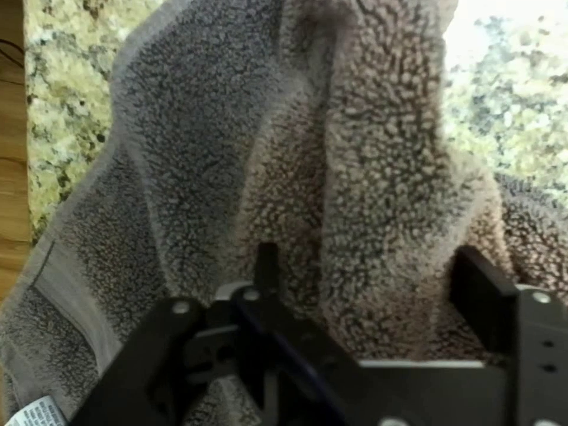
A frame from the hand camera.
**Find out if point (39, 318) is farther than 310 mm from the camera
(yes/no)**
No

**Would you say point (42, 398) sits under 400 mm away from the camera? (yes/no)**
Yes

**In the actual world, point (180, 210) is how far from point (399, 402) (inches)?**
I'd say 5 in.

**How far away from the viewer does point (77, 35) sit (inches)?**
8 in.

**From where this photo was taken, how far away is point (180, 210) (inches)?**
Close to 7 in.

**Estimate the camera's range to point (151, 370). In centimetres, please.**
Close to 9 cm.

